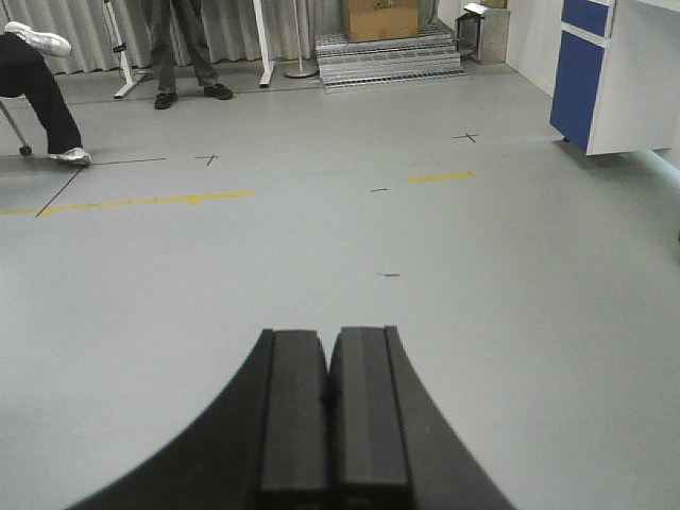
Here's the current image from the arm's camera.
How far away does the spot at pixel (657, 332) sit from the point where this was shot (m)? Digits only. 1.35
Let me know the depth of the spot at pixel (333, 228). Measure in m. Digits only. 1.93
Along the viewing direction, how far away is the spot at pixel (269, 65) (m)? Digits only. 3.91
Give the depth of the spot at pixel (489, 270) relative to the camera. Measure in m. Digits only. 1.64
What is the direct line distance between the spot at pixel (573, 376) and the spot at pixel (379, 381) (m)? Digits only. 1.31
